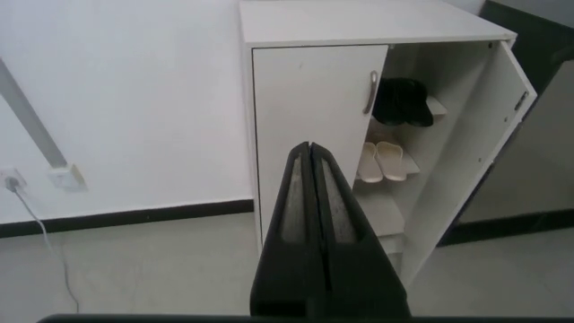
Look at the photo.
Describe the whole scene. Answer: A white cabinet stands against a white wall on a pale floor, with its right door open. Inside are a dark cap and a pair of pale slippers on shelves. A black gripper reaches into the view from the bottom, and a white cable hangs from a wall socket on the left.
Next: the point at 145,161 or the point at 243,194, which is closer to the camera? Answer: point at 145,161
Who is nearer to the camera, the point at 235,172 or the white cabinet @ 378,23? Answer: white cabinet @ 378,23
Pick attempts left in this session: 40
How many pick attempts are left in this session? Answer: 40 pick attempts
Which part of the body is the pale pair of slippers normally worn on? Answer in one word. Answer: Feet
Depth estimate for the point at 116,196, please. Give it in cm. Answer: 116.2
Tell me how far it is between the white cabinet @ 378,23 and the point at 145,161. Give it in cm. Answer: 88.6
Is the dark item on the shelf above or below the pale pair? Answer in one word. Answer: Above
